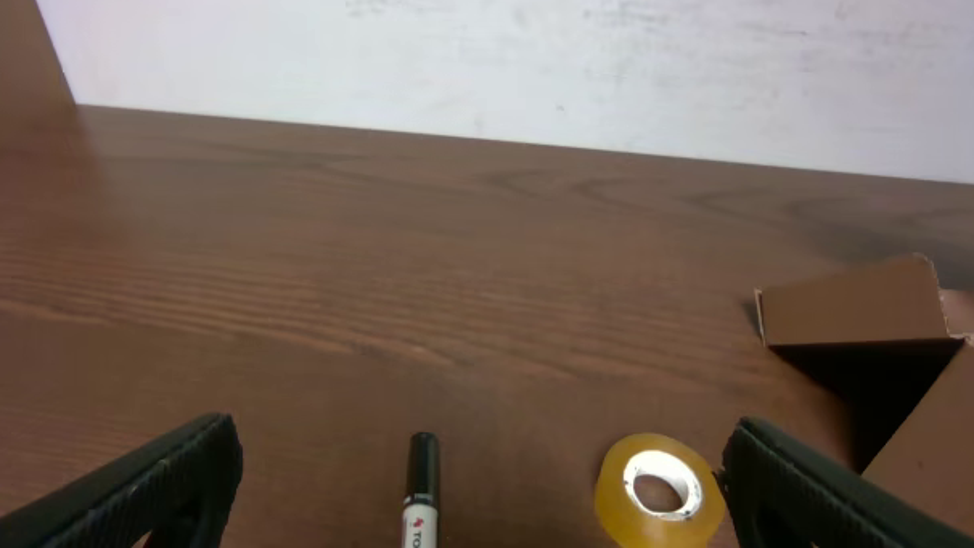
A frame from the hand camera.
From the wrist camera view, how far is the black marker at (421, 466) from the fingertips? Tell me briefly.
Looks like 166 millimetres.
Along the approach direction, how far must the gripper still advance to reach the tape roll at (646, 453)? Tell me briefly.
115 millimetres more.
Quick sanity check: is the box at (883, 333) closer than 100 millimetres to the end effector tips? Answer yes or no.
no
Operator question: how far should I jog the arm left/right and up/down to center on the tape roll at (646, 453)? Reply in plain English.
82 millimetres right and 123 millimetres down in the gripper's own frame.
